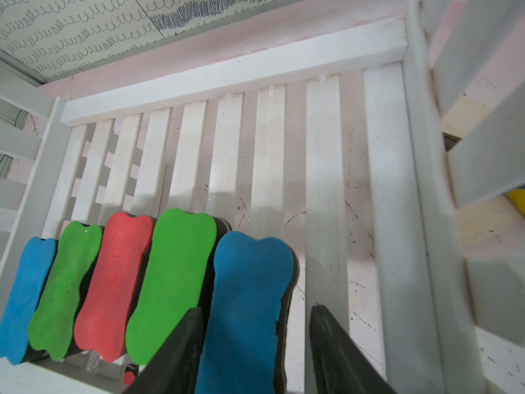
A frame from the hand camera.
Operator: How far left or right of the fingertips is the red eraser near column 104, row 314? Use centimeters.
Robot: left: 8.0 cm
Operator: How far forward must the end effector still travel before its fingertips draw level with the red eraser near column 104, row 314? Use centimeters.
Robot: 1.5 cm
